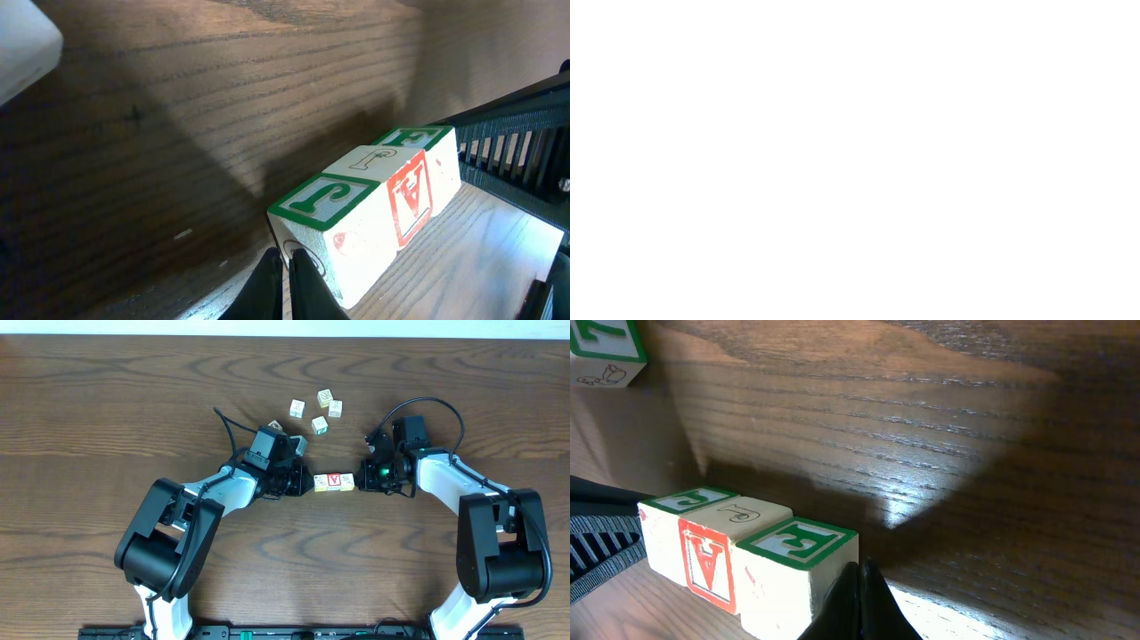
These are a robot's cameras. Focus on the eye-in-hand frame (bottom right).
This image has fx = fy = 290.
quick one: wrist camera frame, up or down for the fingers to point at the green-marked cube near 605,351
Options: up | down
up
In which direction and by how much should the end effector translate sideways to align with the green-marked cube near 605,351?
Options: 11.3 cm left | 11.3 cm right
11.3 cm left
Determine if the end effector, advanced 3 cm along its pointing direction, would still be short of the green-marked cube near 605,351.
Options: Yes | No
Yes
